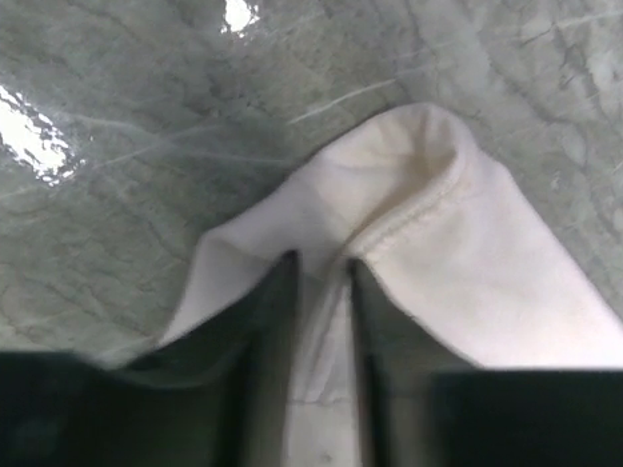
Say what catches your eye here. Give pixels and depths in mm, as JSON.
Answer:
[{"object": "white shirt", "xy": [479, 270], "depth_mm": 175}]

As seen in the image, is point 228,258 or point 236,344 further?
point 228,258

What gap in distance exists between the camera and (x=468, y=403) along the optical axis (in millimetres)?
32

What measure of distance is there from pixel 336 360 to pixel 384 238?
4.5 cm

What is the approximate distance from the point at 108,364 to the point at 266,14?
0.106m

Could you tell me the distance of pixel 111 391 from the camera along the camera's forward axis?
3.9cm

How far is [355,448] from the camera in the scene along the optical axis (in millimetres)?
54

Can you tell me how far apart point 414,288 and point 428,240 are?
0.018 metres

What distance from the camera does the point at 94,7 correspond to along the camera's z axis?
0.383 ft

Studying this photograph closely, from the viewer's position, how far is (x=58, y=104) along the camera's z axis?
0.404 ft

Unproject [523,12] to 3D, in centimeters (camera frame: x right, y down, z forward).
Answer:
(6.1, -6.3, 14.2)

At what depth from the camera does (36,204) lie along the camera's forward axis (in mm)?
131

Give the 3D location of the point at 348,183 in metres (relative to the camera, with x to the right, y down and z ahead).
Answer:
(0.011, -0.014, 0.150)

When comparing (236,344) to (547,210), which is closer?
(236,344)

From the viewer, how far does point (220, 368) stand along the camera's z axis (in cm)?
7.3

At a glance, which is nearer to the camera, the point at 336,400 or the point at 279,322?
the point at 279,322

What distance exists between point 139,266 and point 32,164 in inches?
1.43

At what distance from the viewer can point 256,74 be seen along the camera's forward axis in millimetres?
131
